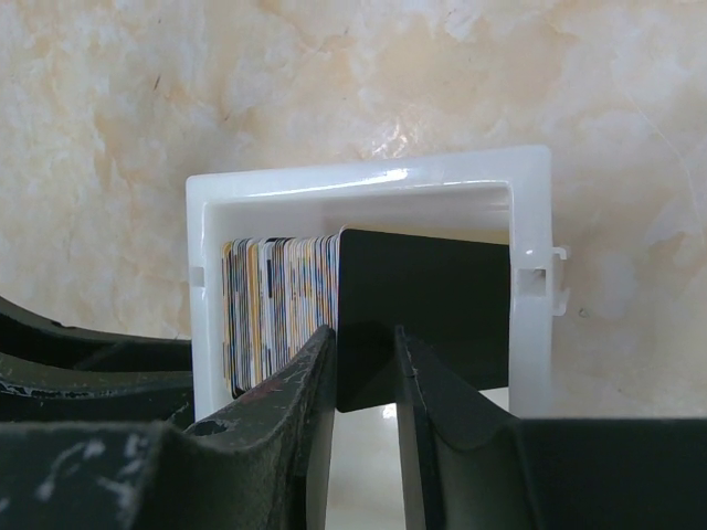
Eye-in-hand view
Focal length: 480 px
Which is farther away in this picture, the spot at pixel column 689, row 107 or the spot at pixel column 173, row 137? Answer: the spot at pixel column 173, row 137
Distance from camera: which is greater, the spot at pixel column 292, row 475 or the spot at pixel column 630, row 332? Answer: the spot at pixel column 630, row 332
What is the Euclidean distance between the spot at pixel column 453, row 199 and the spot at pixel column 630, row 332? Answer: 98 millimetres
Range to the spot at pixel column 129, row 362? Answer: 207 millimetres
Between the spot at pixel column 368, row 248 and the spot at pixel column 292, row 475, how far is it? Answer: 83 millimetres
